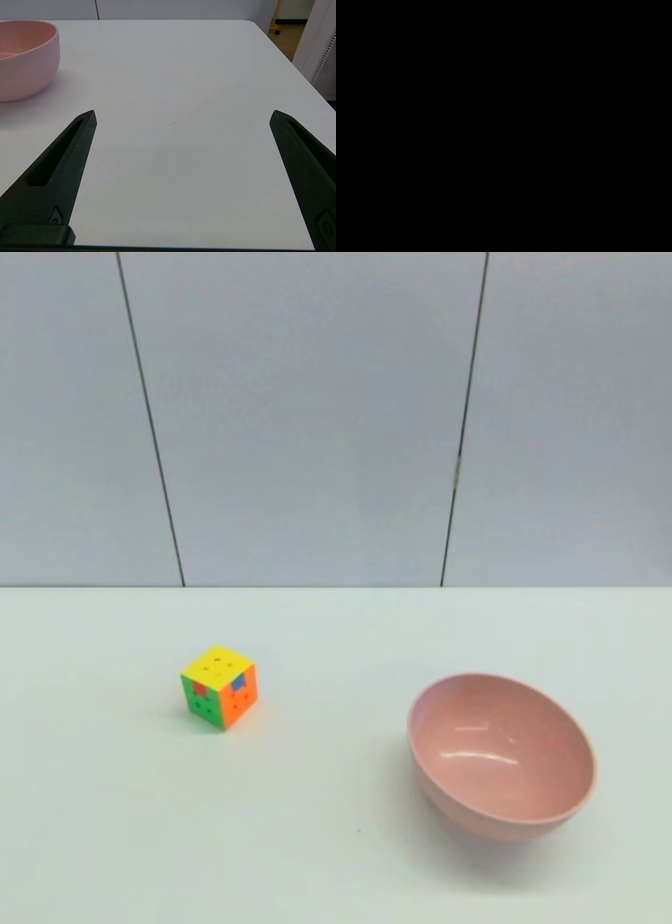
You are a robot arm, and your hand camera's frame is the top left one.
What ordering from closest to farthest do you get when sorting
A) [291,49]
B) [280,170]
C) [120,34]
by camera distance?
[280,170] < [120,34] < [291,49]

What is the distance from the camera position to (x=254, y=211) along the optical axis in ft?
0.713

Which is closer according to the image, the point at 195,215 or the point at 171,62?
the point at 195,215

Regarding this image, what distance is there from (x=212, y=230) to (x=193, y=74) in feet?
0.896

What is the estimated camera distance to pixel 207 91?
36.5 cm

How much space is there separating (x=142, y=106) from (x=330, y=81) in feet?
4.411

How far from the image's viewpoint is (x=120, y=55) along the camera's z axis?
461 millimetres

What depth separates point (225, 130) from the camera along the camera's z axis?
300mm

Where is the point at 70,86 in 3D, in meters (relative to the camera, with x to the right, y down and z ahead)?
(-0.164, -0.065, 0.372)

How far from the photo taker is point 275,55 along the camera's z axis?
46.4 centimetres

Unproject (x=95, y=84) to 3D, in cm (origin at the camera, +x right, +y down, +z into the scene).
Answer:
(-12.3, -7.1, 37.9)

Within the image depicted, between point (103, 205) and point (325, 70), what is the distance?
141.2 centimetres

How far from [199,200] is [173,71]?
0.256 metres

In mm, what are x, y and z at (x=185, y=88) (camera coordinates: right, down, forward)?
(27, -61, 371)

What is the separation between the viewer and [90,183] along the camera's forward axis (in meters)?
0.237

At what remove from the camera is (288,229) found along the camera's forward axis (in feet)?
0.674

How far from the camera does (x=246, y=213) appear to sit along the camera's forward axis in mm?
216

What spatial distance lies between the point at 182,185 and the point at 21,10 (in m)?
0.687

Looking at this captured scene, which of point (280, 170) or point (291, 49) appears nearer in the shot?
point (280, 170)

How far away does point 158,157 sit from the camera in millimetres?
264

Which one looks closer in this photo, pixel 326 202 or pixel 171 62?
pixel 326 202

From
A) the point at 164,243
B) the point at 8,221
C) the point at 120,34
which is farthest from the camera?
the point at 120,34

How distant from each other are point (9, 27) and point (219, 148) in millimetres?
397
